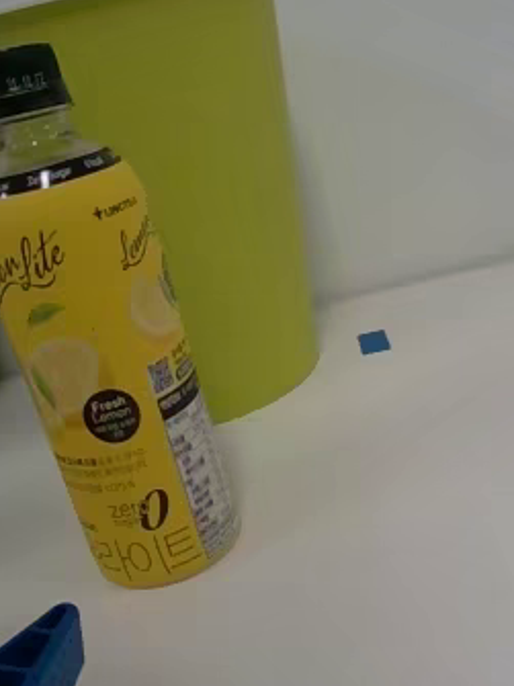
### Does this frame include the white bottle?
no

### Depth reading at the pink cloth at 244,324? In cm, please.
There isn't a pink cloth in this view.

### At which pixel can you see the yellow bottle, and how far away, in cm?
111,347, 29.0 cm

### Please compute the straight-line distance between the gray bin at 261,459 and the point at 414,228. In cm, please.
No gray bin in view, so I can't say.

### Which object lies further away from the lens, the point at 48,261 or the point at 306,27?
the point at 306,27

